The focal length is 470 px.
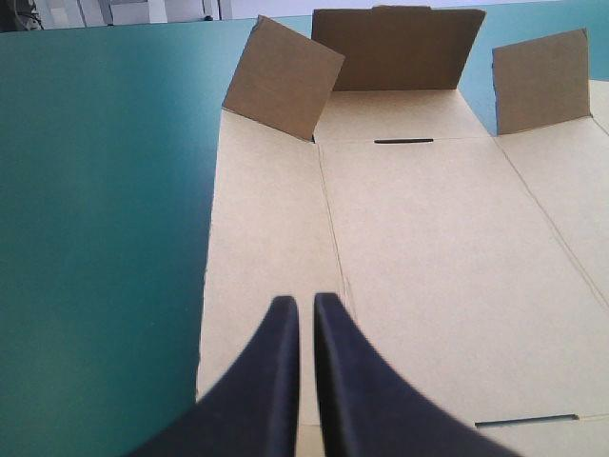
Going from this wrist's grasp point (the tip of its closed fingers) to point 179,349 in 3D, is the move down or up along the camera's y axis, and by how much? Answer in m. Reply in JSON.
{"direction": "down", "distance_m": 0.061}

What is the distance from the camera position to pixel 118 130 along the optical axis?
492 millimetres

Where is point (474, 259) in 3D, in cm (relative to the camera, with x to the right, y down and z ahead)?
(13.3, 4.2, 36.2)

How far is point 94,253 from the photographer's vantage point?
36.2 centimetres

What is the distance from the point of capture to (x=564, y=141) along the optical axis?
49.1 cm

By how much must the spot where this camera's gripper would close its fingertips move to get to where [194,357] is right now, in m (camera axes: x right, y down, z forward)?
(-0.068, 0.064, 0.177)

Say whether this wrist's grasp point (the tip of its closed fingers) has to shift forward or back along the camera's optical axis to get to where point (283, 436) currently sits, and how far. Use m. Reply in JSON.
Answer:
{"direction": "back", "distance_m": 0.055}

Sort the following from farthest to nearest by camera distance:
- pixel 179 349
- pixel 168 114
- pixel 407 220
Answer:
pixel 168 114 → pixel 407 220 → pixel 179 349

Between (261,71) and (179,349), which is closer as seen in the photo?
(179,349)

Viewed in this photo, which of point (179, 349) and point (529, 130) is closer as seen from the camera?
point (179, 349)

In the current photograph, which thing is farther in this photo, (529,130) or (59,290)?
(529,130)

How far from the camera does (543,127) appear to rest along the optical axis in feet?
1.665

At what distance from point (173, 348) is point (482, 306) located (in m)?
0.210

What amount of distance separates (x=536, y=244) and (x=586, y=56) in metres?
0.222

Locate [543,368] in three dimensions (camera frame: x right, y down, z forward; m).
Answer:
(0.150, 0.101, 0.294)

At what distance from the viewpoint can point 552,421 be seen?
269mm

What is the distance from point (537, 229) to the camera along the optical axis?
388 millimetres

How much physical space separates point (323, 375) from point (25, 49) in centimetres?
70.3

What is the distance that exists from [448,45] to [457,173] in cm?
16.1

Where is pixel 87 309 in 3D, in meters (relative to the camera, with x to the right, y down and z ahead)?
(-0.146, 0.071, 0.323)

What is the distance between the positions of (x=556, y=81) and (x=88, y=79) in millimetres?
525

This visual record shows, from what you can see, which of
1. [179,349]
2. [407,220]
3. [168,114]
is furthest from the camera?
[168,114]

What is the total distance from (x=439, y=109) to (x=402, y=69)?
61 mm

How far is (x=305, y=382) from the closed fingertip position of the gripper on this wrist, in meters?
0.169

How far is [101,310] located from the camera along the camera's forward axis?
1.059 ft

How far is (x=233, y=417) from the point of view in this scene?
0.068 metres

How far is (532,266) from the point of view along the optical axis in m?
0.358
